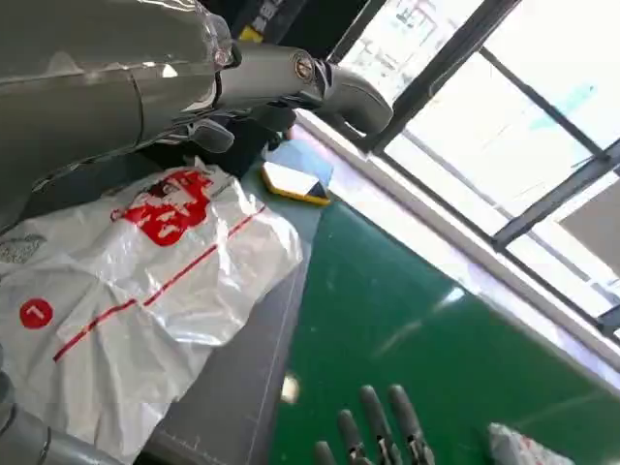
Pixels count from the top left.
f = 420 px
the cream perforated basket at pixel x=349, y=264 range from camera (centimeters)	not visible
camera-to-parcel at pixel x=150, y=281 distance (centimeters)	31.8
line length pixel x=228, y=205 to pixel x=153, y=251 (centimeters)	11.1
